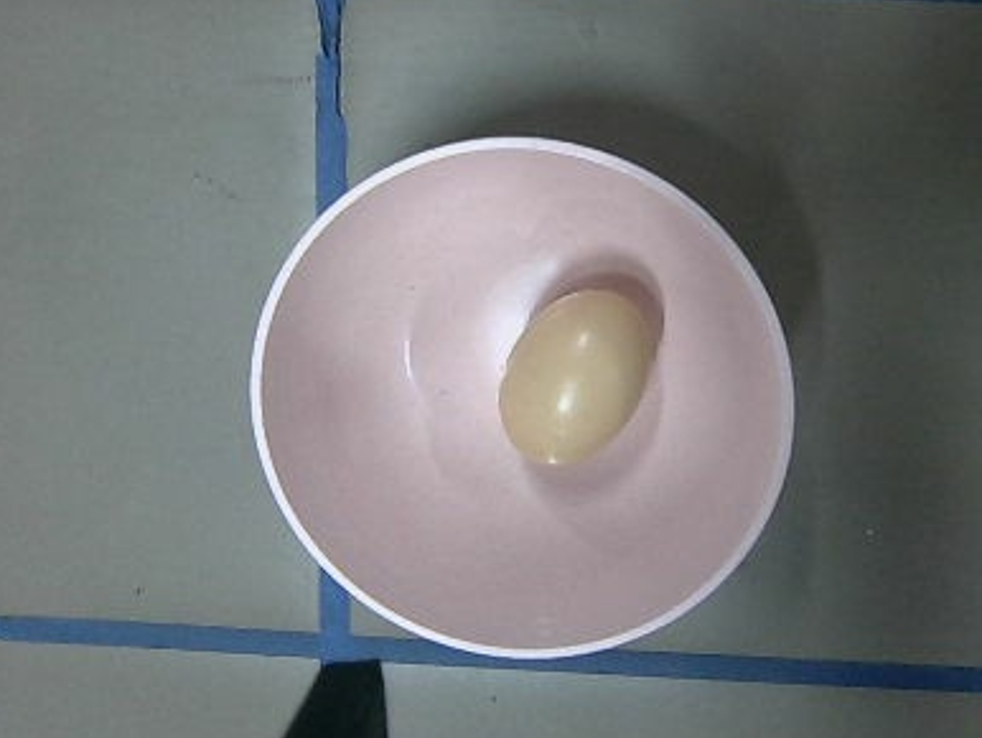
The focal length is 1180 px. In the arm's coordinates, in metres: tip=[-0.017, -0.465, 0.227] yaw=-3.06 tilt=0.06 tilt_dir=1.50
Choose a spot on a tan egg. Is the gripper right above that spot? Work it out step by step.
Tan egg: at (578, 362)
Where the gripper would land: (695, 332)
Error right in the picture: about -0.036 m
Error up in the picture: about -0.006 m
Picture right, in the arm's axes = (cos(yaw), sin(yaw)) = (cos(-3.06), sin(-3.06)) = (-0.997, -0.082)
Picture up, in the arm's axes = (-sin(yaw), cos(yaw)) = (0.082, -0.997)
Move = error right * picture right + error up * picture up = -0.036 * (-0.997, -0.082) + (-0.006) * (0.082, -0.997) = (0.035, 0.009) m
Goal = tip + move = (-0.017, -0.465) + (0.035, 0.009) = (0.018, -0.456) m
Distance to move = sqrt(0.035^2 + 0.009^2) = 0.036 m
Lined up (within 0.02 m)? 0.036 >= 0.02, so no
